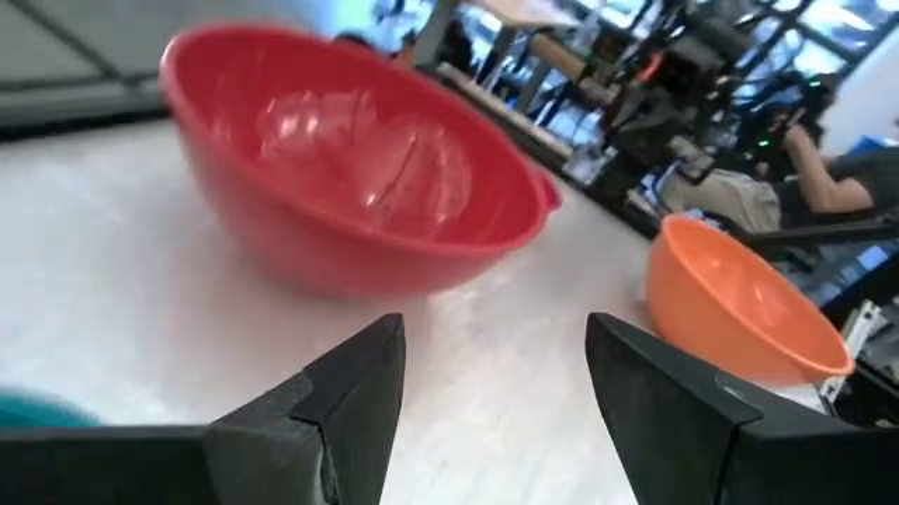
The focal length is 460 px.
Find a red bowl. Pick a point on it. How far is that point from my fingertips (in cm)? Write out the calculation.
Where the fingertips would meet: pixel (495, 336), depth ≈ 11.0 cm
Red bowl: pixel (351, 167), depth ≈ 38.5 cm
Forward = object depth - fingertip depth = 38.5 - 11.0 = 27.5 cm
Right of the fingertips ≈ -9.6 cm
Down from the fingertips ≈ -9.5 cm
Total distance = √(forward² + right² + down²) = √(27.5² + (-9.6)² + (-9.5)²) = 30.6 cm
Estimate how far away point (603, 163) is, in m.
0.711
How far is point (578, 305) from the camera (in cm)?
47.4
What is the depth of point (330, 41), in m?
0.372
